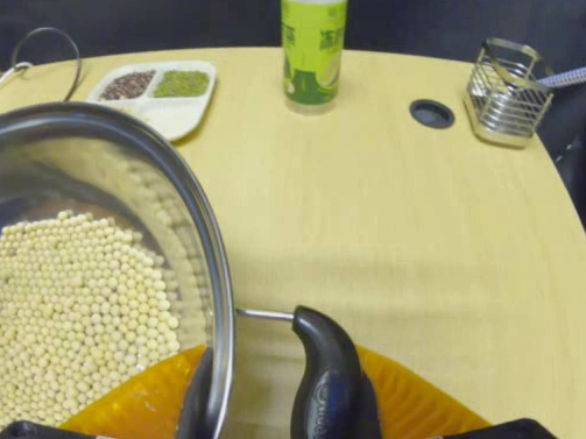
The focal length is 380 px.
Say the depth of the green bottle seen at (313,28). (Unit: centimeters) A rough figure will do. approx. 31 centimeters
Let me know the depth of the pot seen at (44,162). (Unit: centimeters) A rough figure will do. approx. 18 centimeters
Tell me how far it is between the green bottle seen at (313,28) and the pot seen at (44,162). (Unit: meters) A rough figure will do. approx. 0.27 meters
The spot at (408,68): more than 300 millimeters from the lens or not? yes
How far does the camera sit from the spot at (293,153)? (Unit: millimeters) approx. 368 millimeters
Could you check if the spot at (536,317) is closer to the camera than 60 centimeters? yes
